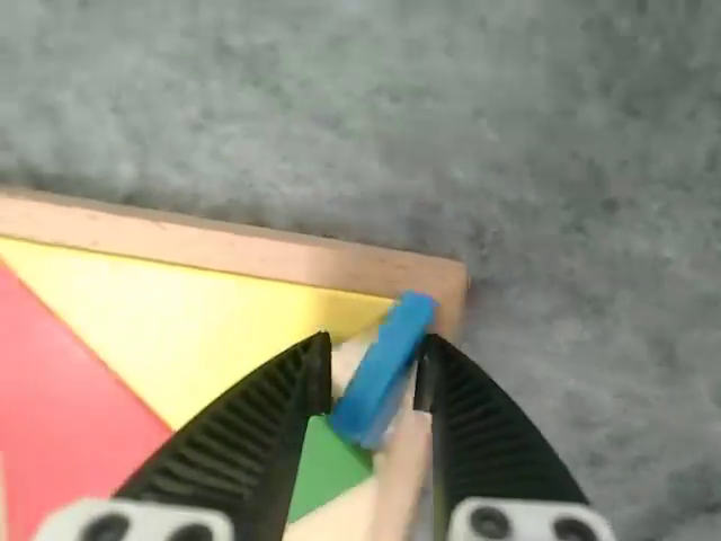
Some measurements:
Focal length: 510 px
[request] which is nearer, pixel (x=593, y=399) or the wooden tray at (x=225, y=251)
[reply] wooden tray at (x=225, y=251)
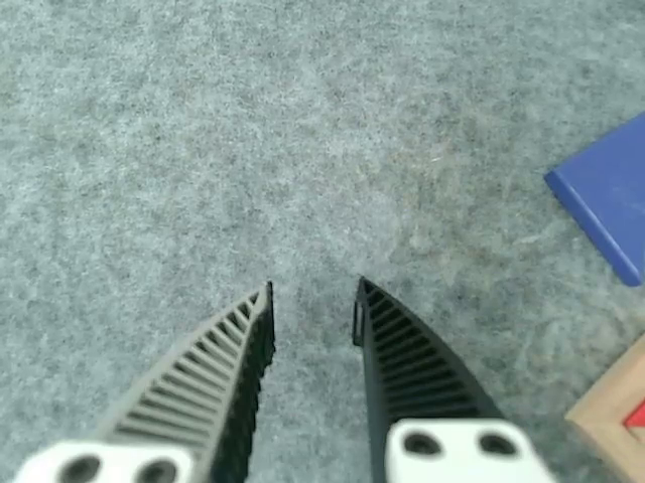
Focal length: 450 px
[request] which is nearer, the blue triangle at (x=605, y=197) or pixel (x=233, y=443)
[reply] pixel (x=233, y=443)
